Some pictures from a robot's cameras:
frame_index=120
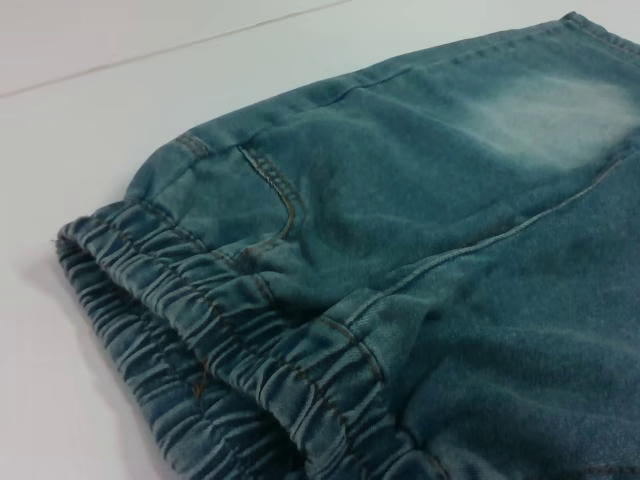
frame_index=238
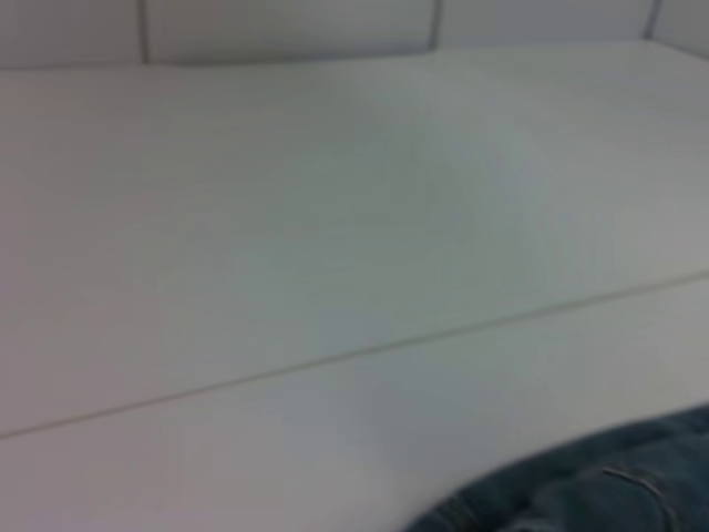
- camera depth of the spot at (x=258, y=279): 44.1 centimeters
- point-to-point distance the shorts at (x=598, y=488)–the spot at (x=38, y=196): 44.2 centimeters
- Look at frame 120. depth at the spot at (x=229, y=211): 30.8 centimeters
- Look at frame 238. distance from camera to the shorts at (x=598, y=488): 29.9 centimeters
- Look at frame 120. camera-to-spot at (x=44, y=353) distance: 24.6 centimeters
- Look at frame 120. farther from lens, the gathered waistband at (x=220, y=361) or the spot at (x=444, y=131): the spot at (x=444, y=131)
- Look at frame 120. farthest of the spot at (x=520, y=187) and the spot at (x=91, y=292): the spot at (x=520, y=187)
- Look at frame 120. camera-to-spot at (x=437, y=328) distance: 25.0 centimeters
